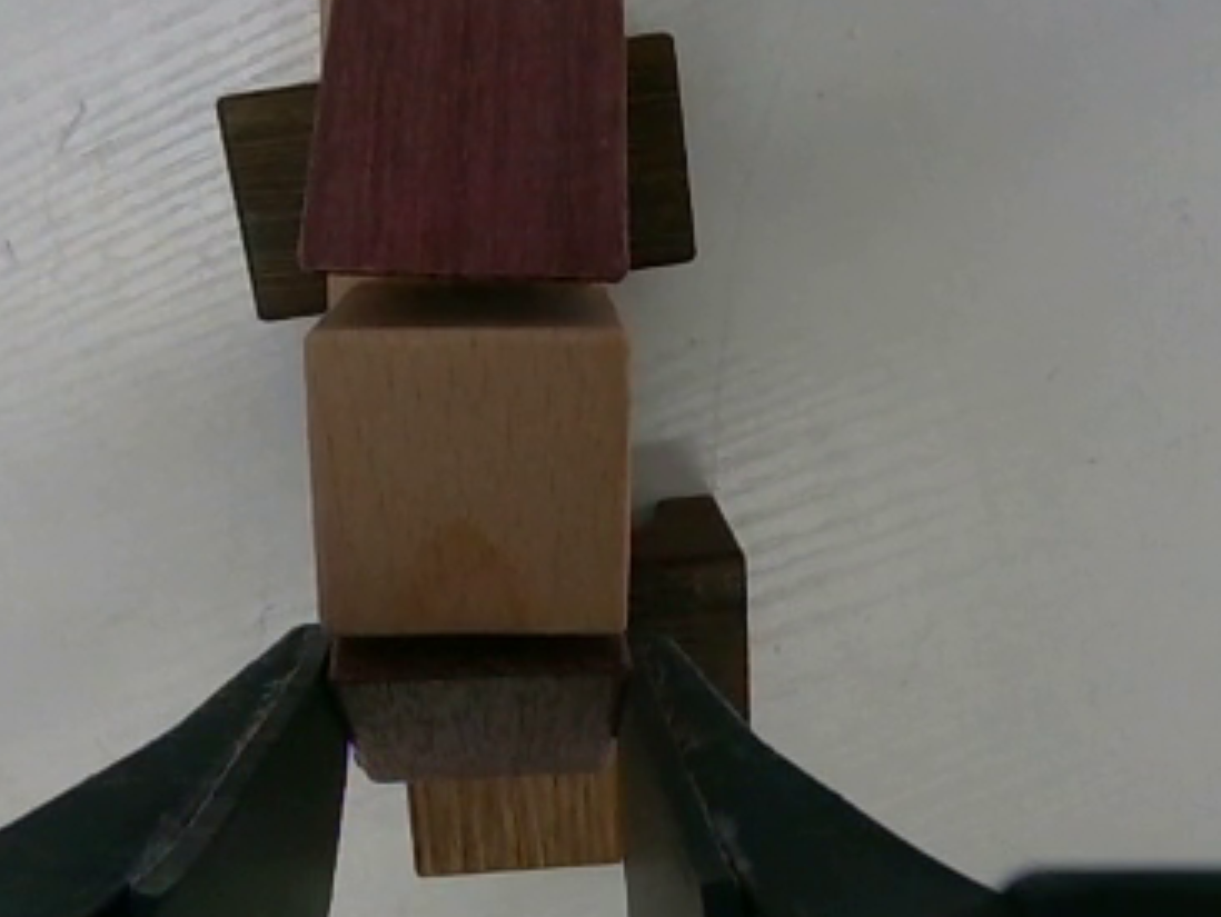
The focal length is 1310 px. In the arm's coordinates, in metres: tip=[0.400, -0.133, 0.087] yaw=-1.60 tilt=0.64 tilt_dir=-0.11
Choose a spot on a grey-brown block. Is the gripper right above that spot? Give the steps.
Grey-brown block: pixel (475, 728)
Going straight down, the gripper lands at: (485, 662)
Offset right in the picture ≈ -0.002 m
Offset up in the picture ≈ -0.003 m
Picture right, in the arm's axes = (cos(yaw), sin(yaw)) = (cos(-1.60), sin(-1.60)) = (-0.029, -1.000)
Picture up, in the arm's axes = (-sin(yaw), cos(yaw)) = (1.000, -0.029)
Move = offset right × picture right + offset up × picture up = -0.002 × (-0.029, -1.000) + (-0.003) × (1.000, -0.029) = (-0.003, 0.002) m
New position = tip + move = (0.400, -0.133) + (-0.003, 0.002) = (0.397, -0.131) m
Distance to move = √((-0.003)² + 0.002²) = 0.004 m
Lined up (within 0.02 m)? 0.004 < 0.02, so yes
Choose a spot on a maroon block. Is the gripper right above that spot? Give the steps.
Maroon block: pixel (472, 121)
Going straight down, the gripper lands at: (485, 662)
Offset right in the picture ≈ -0.002 m
Offset up in the picture ≈ 0.059 m
Picture right, in the arm's axes = (cos(yaw), sin(yaw)) = (cos(-1.60), sin(-1.60)) = (-0.029, -1.000)
Picture up, in the arm's axes = (-sin(yaw), cos(yaw)) = (1.000, -0.029)
Move = offset right × picture right + offset up × picture up = -0.002 × (-0.029, -1.000) + 0.059 × (1.000, -0.029) = (0.059, 0.000) m
New position = tip + move = (0.400, -0.133) + (0.059, 0.000) = (0.459, -0.133) m
Distance to move = √(0.059² + 0.000²) = 0.059 m
Lined up (within 0.02 m)? 0.059 ≥ 0.02, so no
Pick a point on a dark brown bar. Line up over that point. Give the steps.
Dark brown bar: pixel (271, 205)
Going straight down, the gripper lands at: (485, 662)
Offset right in the picture ≈ -0.027 m
Offset up in the picture ≈ 0.050 m
Picture right, in the arm's axes = (cos(yaw), sin(yaw)) = (cos(-1.60), sin(-1.60)) = (-0.029, -1.000)
Picture up, in the arm's axes = (-sin(yaw), cos(yaw)) = (1.000, -0.029)
Move = offset right × picture right + offset up × picture up = -0.027 × (-0.029, -1.000) + 0.050 × (1.000, -0.029) = (0.051, 0.026) m
New position = tip + move = (0.400, -0.133) + (0.051, 0.026) = (0.451, -0.107) m
Distance to move = √(0.051² + 0.026²) = 0.057 m
Already lined up (within 0.02 m)? 0.057 ≥ 0.02, so no
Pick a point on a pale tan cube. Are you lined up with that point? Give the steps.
Pale tan cube: pixel (468, 455)
Going straight down, the gripper lands at: (485, 662)
Offset right in the picture ≈ -0.002 m
Offset up in the picture ≈ 0.029 m
Picture right, in the arm's axes = (cos(yaw), sin(yaw)) = (cos(-1.60), sin(-1.60)) = (-0.029, -1.000)
Picture up, in the arm's axes = (-sin(yaw), cos(yaw)) = (1.000, -0.029)
Move = offset right × picture right + offset up × picture up = -0.002 × (-0.029, -1.000) + 0.029 × (1.000, -0.029) = (0.029, 0.001) m
New position = tip + move = (0.400, -0.133) + (0.029, 0.001) = (0.429, -0.132) m
Distance to move = √(0.029² + 0.001²) = 0.029 m
Lined up (within 0.02 m)? 0.029 ≥ 0.02, so no
